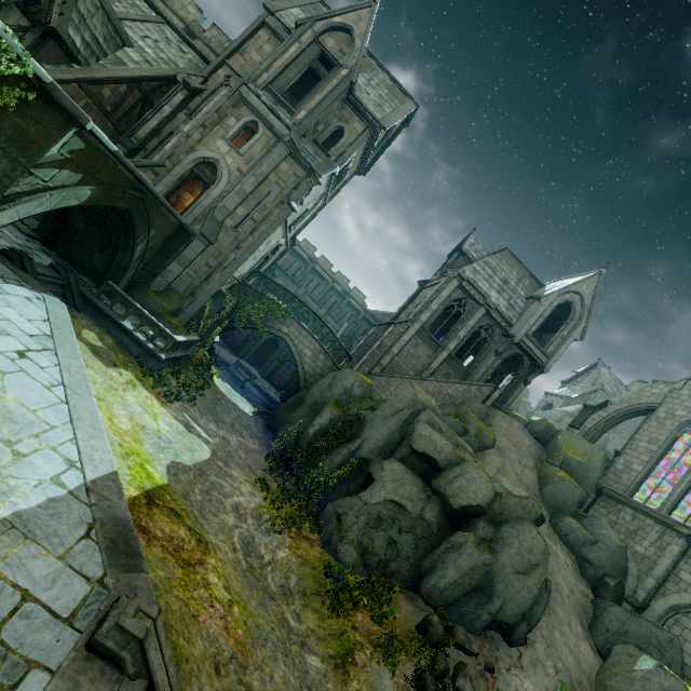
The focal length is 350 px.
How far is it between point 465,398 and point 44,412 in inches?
976

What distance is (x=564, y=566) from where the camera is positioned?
16859mm

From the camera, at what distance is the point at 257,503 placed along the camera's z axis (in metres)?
13.2

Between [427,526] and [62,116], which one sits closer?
[62,116]

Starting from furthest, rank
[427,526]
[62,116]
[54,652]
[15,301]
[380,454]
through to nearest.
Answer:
[380,454] > [427,526] > [15,301] > [62,116] > [54,652]

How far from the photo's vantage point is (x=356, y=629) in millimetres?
10523

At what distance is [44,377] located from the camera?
777 cm

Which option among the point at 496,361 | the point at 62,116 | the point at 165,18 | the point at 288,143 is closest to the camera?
the point at 62,116

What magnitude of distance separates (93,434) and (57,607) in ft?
12.5

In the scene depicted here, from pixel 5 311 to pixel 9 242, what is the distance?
6.10m

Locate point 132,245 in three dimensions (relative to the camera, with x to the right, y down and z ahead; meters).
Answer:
(-8.95, -4.19, 14.51)

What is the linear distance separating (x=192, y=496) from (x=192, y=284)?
12579mm

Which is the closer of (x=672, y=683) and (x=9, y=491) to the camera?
(x=9, y=491)

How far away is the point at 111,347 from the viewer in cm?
1378

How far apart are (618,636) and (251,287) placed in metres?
25.3

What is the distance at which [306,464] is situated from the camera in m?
19.3

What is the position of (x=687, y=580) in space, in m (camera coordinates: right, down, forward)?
(16.46, 11.31, 16.64)

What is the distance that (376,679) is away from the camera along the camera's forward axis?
31.1ft

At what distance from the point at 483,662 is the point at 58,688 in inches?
492

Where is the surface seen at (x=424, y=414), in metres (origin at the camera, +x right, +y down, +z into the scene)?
(4.07, 3.52, 17.73)

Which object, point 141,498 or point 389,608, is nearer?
point 141,498

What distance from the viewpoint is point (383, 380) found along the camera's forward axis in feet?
82.9

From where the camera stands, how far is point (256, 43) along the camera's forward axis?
2094cm
